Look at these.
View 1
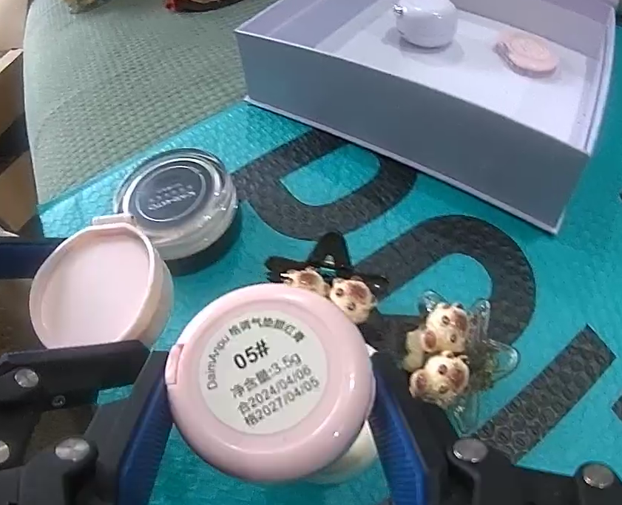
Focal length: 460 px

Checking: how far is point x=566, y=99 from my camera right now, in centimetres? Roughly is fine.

28

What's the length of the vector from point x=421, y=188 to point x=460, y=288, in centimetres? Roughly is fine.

6

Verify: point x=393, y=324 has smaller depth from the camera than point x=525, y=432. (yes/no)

No.

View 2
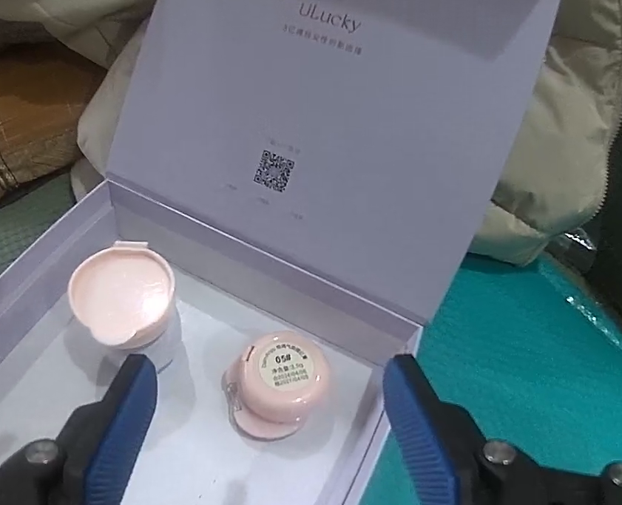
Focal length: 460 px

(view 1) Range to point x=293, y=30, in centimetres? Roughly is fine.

30

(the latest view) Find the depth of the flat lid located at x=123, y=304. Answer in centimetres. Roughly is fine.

21

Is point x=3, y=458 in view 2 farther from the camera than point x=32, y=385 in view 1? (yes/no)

Yes.

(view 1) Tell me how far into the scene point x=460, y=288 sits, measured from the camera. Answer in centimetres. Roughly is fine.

21

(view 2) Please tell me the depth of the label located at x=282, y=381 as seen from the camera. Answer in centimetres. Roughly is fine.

23

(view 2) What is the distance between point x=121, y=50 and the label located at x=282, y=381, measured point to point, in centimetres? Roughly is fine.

26

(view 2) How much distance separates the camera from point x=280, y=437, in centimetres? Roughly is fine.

23

